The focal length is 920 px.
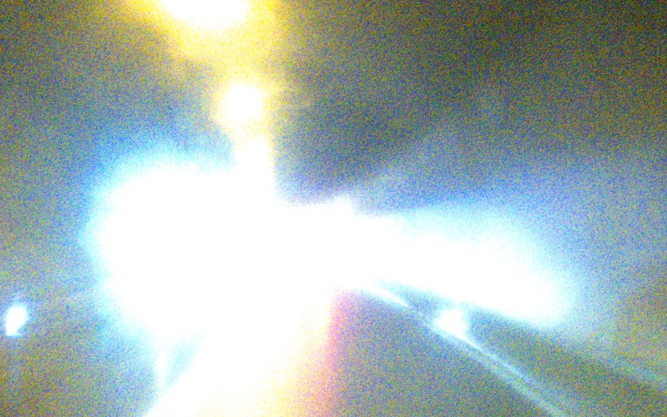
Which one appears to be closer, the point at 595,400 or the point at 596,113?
the point at 595,400

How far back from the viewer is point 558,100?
45.2ft

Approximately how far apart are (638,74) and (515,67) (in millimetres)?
5355

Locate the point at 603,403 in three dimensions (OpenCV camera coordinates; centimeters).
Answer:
(238, 163, 800)

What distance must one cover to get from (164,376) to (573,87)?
7.43 m

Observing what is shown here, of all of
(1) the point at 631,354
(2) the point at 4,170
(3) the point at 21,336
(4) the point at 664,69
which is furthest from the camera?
(2) the point at 4,170

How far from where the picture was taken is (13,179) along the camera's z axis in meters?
19.8

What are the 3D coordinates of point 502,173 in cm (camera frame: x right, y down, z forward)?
(351, -68, 1902)

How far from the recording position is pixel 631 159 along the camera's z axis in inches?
448

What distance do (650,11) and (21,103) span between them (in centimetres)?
1377

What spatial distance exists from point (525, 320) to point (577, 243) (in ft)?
6.30

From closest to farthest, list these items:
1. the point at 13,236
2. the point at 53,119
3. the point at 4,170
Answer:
the point at 4,170
the point at 13,236
the point at 53,119

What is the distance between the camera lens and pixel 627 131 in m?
11.5

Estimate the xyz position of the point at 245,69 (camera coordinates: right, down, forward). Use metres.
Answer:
(-1.81, -2.71, 19.03)

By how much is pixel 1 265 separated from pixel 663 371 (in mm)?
13909

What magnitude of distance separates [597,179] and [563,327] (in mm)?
2453

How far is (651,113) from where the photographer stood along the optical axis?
1054cm

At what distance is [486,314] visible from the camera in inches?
708

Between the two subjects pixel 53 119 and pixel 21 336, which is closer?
pixel 21 336

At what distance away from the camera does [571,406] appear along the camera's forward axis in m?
8.51

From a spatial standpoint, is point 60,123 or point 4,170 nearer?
point 4,170

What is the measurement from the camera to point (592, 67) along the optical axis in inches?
481

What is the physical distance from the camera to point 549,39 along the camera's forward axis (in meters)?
13.3
